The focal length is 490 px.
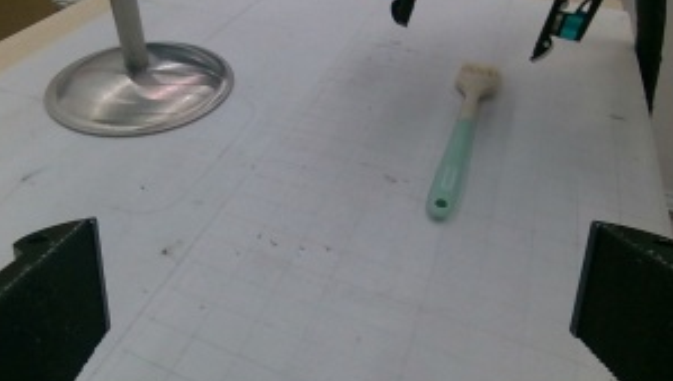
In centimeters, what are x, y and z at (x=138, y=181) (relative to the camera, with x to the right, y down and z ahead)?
(-12.6, -0.6, 30.0)

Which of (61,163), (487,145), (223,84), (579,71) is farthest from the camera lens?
(579,71)

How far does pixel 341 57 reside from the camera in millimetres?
442

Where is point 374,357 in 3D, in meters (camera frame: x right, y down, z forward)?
(0.017, 0.076, 0.222)

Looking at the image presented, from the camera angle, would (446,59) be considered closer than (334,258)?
No

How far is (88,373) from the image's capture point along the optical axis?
7.94 inches

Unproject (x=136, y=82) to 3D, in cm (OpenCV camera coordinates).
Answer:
(-15.9, -8.6, 37.7)

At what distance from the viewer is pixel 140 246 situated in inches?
10.24

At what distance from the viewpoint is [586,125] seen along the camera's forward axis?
38.3cm

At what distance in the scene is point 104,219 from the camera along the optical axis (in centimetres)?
27.4

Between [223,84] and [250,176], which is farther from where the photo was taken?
[223,84]

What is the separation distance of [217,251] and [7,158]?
170 millimetres

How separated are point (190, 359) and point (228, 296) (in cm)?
3.8

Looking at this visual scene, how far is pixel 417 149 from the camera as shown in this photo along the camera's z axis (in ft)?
1.131

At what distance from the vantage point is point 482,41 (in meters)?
0.485

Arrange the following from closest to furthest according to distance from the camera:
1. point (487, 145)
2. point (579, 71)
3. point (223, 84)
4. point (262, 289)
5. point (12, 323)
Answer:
point (12, 323) → point (262, 289) → point (487, 145) → point (223, 84) → point (579, 71)

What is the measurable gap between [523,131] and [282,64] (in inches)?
7.96

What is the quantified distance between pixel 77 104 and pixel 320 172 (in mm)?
195

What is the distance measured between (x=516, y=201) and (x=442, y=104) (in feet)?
0.373

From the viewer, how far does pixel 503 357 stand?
228 mm

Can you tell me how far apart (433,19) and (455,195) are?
27.6 centimetres

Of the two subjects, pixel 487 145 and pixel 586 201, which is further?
pixel 487 145

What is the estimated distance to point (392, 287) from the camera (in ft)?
0.831
